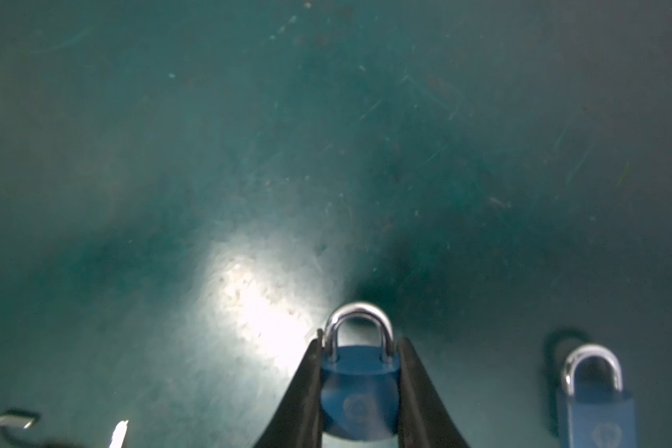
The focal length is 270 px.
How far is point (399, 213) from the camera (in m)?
0.108
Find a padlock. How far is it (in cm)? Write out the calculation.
Location: (358, 369)
Edges: (321, 370), (399, 372)
Span in the image = sqrt((399 - 321)^2 + (372 - 370)^2) = 78 px
True span ≈ 2.2 cm
Depth = focal length * true span / span in the image = 270 * 2.2 / 78 = 7.6 cm
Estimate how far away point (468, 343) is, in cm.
11.0
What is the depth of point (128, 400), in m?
0.122
